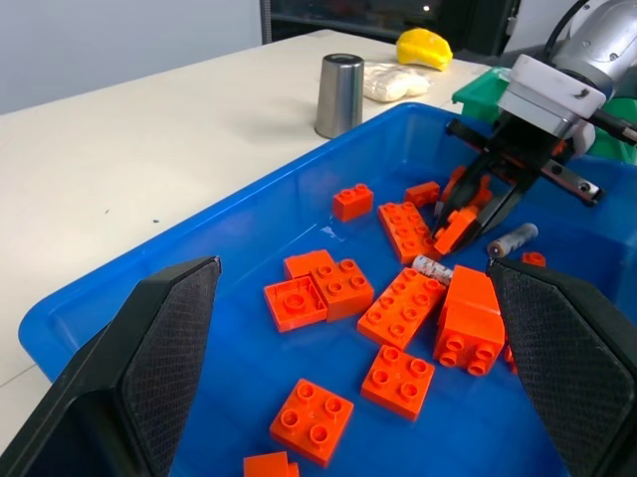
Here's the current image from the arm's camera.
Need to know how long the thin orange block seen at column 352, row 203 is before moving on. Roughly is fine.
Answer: 4 centimetres
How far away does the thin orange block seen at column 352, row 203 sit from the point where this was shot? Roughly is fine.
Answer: 31 centimetres
